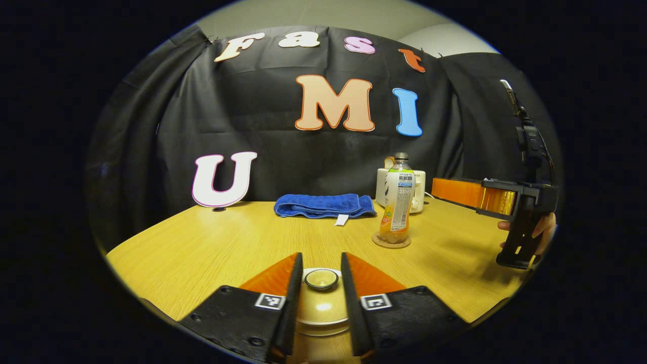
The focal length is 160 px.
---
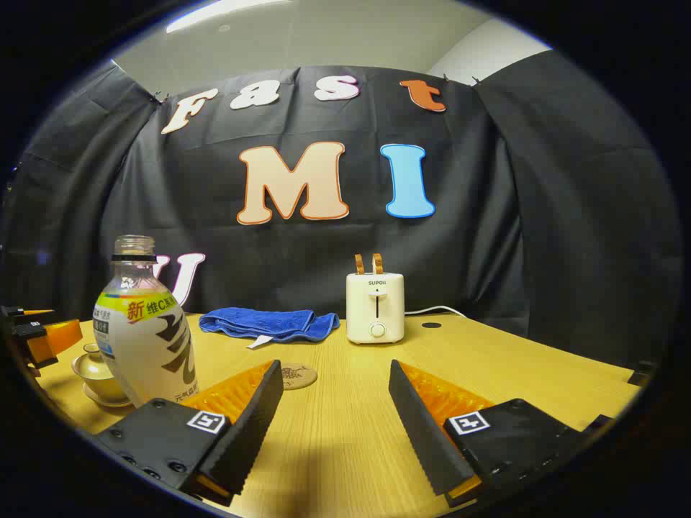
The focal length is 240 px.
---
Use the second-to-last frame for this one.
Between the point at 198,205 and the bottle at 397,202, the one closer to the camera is the bottle at 397,202.
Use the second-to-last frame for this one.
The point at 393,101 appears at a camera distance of 69.1 centimetres.
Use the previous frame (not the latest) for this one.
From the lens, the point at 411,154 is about 76.4 centimetres away.
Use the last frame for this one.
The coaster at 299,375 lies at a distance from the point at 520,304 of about 94.3 centimetres.
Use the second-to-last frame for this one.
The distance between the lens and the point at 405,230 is 31.1 centimetres.
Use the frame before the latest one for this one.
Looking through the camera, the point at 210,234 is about 30.9 centimetres away.
